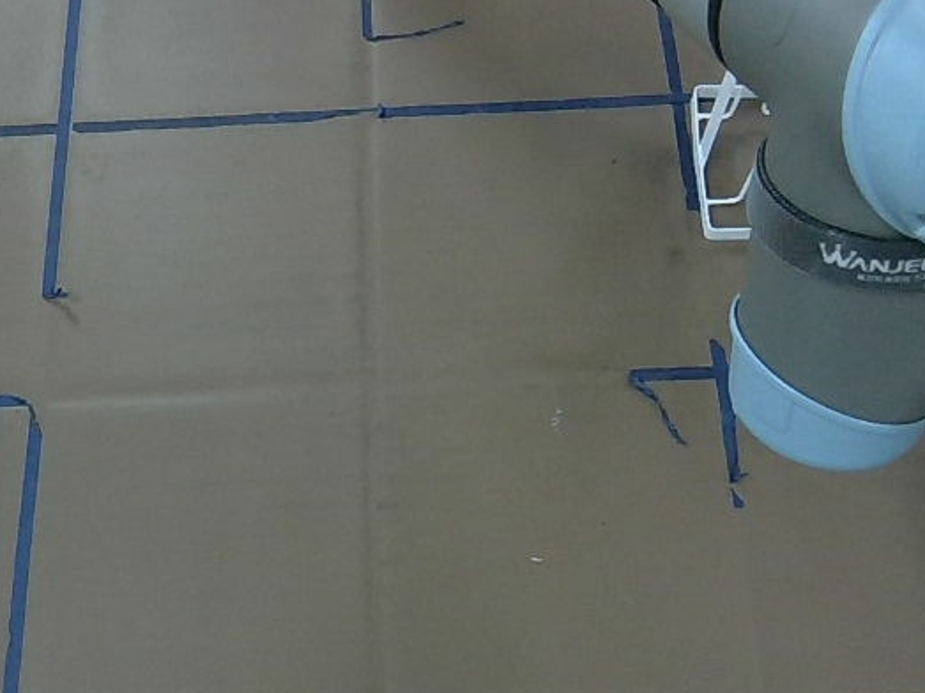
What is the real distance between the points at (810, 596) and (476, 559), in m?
0.22
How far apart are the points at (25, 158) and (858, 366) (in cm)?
73.4
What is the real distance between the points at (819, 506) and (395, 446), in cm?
28.9
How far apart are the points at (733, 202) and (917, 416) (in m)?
0.52
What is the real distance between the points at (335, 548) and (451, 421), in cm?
12.3
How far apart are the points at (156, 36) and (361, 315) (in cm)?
32.1
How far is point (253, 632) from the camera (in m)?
0.81
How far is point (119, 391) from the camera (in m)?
0.90
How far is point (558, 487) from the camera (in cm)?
84.5
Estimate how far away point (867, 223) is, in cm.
37.4
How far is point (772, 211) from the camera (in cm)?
40.3
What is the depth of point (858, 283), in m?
0.39
